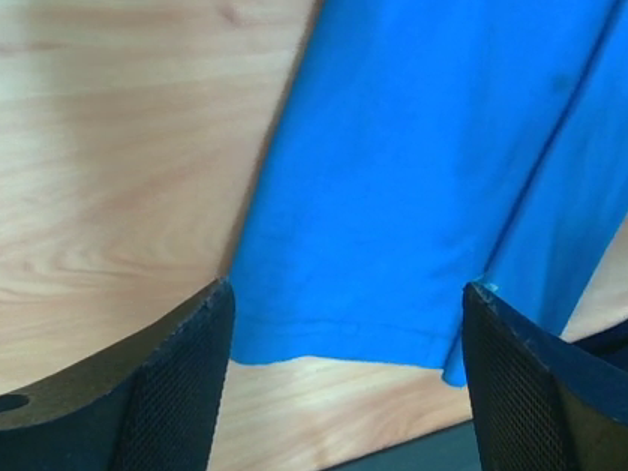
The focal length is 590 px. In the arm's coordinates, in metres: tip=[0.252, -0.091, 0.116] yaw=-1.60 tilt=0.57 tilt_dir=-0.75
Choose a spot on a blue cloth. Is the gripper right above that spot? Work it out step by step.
Blue cloth: at (531, 11)
Where the gripper would land: (245, 160)
Gap right in the image ≈ 0.130 m
Gap up in the image ≈ 0.054 m
Image right, in the arm's axes = (cos(yaw), sin(yaw)) = (cos(-1.60), sin(-1.60)) = (-0.029, -1.000)
Image up, in the arm's axes = (-sin(yaw), cos(yaw)) = (1.000, -0.029)
Move = gap right · image right + gap up · image up = 0.130 · (-0.029, -1.000) + 0.054 · (1.000, -0.029) = (0.050, -0.132) m
Goal = tip + move = (0.252, -0.091) + (0.050, -0.132) = (0.302, -0.223) m
Distance to move = √(0.050² + (-0.132)²) = 0.141 m
Lined up (within 0.02 m)? 0.141 ≥ 0.02, so no
